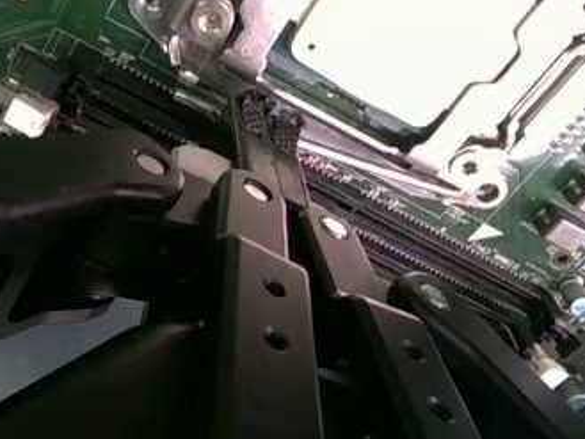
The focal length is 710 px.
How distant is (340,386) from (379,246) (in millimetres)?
92

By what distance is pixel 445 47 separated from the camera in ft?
0.496

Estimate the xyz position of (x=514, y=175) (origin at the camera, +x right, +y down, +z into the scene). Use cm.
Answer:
(5.4, -1.1, 18.0)

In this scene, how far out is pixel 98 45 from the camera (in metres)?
0.151

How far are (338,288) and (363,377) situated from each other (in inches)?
0.69

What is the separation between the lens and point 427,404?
8.9 cm

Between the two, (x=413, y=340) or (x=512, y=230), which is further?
(x=512, y=230)

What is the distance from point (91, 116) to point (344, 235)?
0.065 m

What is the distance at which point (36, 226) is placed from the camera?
90mm

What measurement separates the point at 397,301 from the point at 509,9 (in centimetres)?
6.7

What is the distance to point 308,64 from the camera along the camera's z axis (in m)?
0.149

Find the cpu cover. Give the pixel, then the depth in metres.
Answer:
(528, 121), 0.165 metres

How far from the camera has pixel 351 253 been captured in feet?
0.410

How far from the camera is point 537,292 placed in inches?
7.84

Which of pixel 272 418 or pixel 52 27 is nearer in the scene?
pixel 272 418

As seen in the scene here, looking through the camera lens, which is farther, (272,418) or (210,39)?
(210,39)

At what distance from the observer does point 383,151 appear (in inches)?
6.57

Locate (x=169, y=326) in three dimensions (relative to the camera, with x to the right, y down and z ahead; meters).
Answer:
(-0.016, 0.014, 0.093)
